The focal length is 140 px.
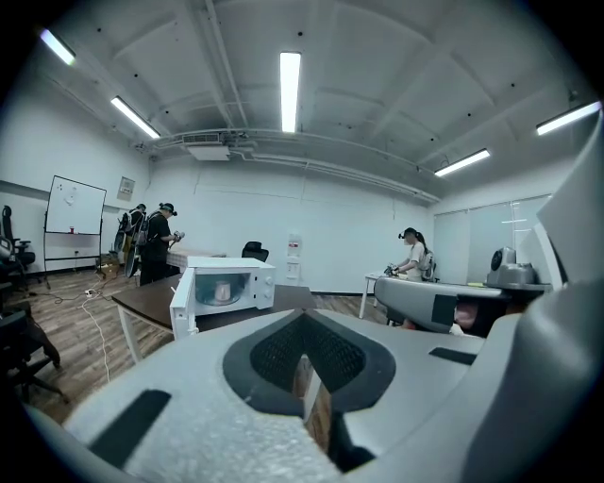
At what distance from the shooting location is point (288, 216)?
10.119ft

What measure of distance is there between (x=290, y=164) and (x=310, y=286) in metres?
2.655

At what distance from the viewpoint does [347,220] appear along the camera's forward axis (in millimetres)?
3253

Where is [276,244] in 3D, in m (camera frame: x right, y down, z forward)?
(-0.549, 0.112, 3.036)

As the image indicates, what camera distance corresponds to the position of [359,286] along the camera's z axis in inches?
128.67

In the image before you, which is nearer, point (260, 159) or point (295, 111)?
point (295, 111)

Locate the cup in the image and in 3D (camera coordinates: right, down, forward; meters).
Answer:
(224, 291), at (-0.415, 0.278, 0.677)

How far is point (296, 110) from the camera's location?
1465 millimetres

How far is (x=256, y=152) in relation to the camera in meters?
2.582

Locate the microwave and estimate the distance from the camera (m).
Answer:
(247,281), 0.762 m

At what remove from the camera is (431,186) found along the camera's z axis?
3421 millimetres

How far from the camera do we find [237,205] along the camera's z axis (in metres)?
2.961

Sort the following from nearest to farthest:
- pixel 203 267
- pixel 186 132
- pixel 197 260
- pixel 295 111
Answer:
pixel 203 267
pixel 197 260
pixel 295 111
pixel 186 132

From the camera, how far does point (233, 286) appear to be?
2.750 ft

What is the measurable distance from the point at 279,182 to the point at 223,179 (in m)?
1.345

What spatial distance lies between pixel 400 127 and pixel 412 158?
125.2cm

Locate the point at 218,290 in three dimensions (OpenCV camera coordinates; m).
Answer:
(-0.445, 0.268, 0.669)

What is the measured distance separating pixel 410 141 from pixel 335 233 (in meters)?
2.851
